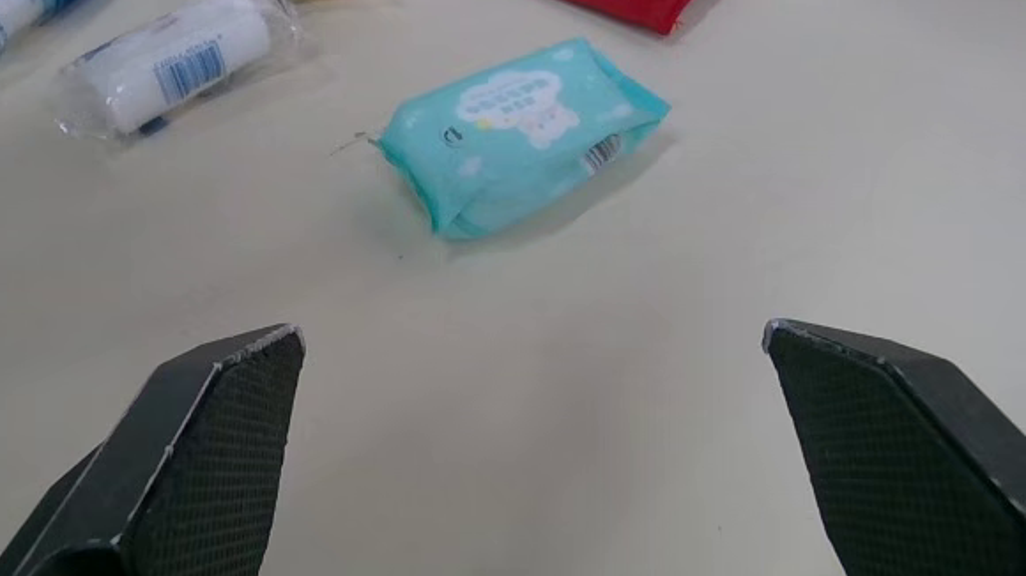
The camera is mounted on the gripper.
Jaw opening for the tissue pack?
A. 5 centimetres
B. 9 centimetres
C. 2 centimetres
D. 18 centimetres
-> A
